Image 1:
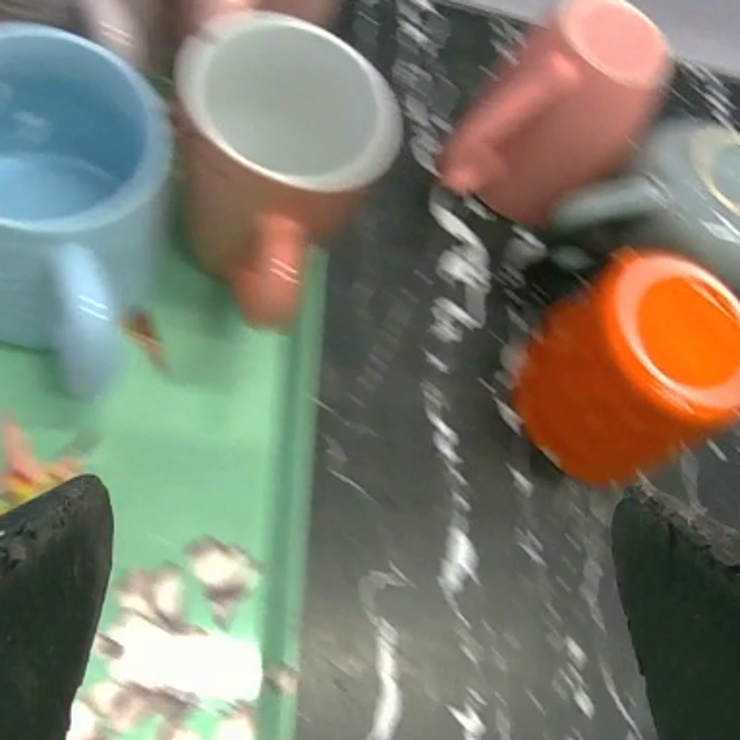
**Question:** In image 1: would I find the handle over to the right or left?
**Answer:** left

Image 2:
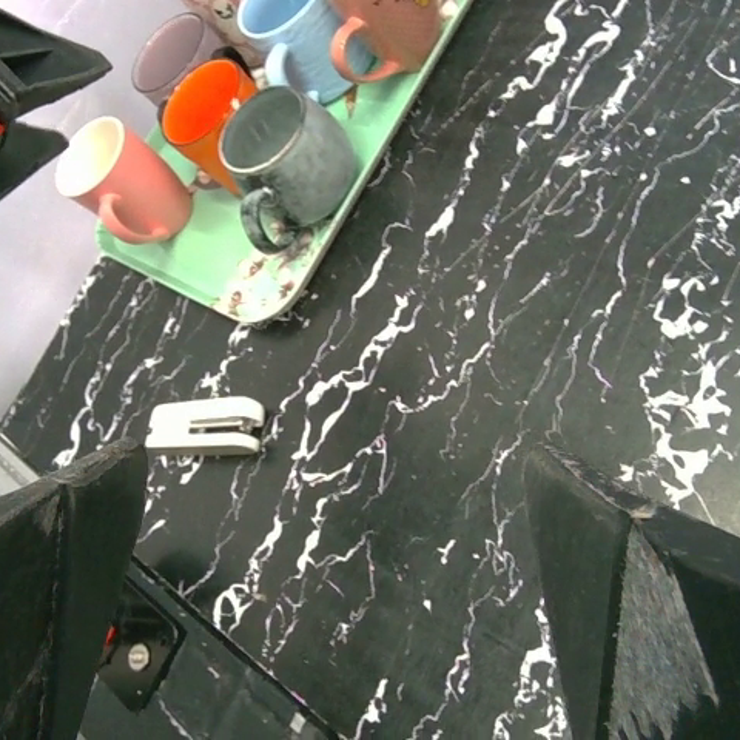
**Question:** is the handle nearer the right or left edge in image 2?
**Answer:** left

